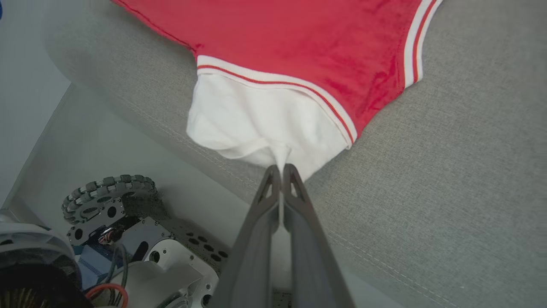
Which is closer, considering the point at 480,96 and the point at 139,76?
the point at 480,96

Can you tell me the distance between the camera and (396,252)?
17.7 centimetres

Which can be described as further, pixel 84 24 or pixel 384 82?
pixel 84 24

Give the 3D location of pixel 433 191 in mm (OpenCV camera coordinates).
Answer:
(131, 32, 169)

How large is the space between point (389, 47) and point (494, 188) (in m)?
0.142

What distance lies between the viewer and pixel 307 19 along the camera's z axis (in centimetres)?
19.4

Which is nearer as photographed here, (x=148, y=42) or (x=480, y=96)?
(x=480, y=96)

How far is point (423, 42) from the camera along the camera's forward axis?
0.606ft

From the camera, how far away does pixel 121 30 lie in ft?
0.911

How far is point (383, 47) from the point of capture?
0.588ft

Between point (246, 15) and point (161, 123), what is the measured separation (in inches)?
6.15

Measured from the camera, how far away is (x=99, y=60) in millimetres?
289

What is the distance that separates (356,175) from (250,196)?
107mm

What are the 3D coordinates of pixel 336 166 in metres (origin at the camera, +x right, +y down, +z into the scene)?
(0.058, 0.012, 0.191)

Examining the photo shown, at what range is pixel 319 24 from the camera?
0.625 ft

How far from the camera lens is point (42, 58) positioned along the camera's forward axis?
352 mm

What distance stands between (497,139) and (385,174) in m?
0.092
